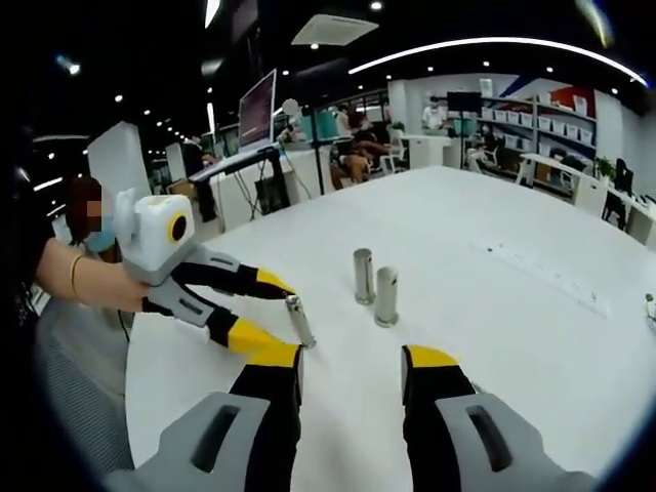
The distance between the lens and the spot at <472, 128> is 293.8 cm.
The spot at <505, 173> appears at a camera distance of 343.4 cm.
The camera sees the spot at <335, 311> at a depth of 24.6 cm.
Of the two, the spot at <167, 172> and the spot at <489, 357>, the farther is the spot at <167, 172>.
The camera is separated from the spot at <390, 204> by 51.9 cm.
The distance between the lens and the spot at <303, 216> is 50.8 cm.
